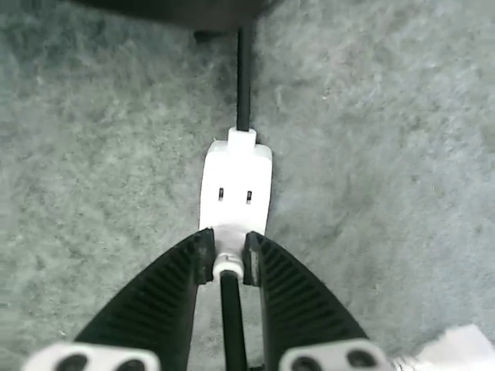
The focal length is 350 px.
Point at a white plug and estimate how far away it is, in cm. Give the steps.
Pixel: (236, 185)
Opposite edges: (200, 201), (268, 207)
Size in the image = sqrt((268 - 200)**2 + (207 - 201)**2) = 68 px
Real size ~ 2.9 cm
Distance from the camera = focal length * real size / size in the image = 350 * 2.9 / 68 = 14.9 cm
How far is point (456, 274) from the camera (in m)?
0.201
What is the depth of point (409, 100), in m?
0.152
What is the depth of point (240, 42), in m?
0.136
